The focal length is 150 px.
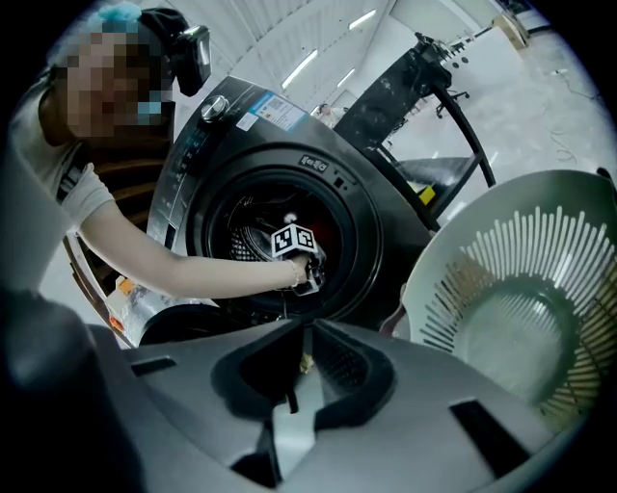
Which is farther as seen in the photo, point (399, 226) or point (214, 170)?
point (399, 226)

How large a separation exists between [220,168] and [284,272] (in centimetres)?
26.4

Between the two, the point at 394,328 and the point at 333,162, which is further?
the point at 333,162

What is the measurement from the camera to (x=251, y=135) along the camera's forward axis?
240mm

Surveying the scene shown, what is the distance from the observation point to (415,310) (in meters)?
0.18

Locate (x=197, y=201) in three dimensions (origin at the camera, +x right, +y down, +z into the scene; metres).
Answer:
(-0.259, -0.103, 0.276)

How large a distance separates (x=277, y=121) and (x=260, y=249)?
2.190 feet

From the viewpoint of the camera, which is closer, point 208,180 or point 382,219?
point 208,180

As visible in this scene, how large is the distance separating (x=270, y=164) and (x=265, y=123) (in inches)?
3.41

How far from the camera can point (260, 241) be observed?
0.79m

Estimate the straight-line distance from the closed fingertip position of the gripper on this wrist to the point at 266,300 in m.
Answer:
0.35

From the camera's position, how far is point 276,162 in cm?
27.2

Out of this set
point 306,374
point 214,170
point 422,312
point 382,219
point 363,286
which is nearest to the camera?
point 422,312

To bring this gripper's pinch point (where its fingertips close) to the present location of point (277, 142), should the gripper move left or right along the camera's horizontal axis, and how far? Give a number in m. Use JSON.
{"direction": "left", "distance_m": 0.059}

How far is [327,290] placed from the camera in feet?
1.32

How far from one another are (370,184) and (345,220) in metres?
0.10

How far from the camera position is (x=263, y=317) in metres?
0.41

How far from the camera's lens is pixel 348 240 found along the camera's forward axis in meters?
0.35

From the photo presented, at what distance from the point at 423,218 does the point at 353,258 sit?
42.2cm

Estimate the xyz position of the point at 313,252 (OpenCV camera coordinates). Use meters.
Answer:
(0.008, 0.014, 0.329)

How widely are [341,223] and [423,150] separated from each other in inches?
100.38

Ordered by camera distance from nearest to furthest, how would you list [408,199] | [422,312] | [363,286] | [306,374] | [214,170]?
[422,312] < [214,170] < [363,286] < [408,199] < [306,374]

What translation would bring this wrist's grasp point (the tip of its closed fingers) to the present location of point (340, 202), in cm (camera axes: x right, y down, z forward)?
(7.5, -15.1, 20.5)

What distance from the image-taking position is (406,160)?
0.92m

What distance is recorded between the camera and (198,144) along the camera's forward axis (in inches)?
9.20

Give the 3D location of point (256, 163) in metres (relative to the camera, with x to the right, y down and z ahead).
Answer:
(-0.111, -0.174, 0.269)

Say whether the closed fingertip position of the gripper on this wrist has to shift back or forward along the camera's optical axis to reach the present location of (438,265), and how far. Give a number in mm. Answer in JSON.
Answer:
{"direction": "forward", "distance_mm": 88}
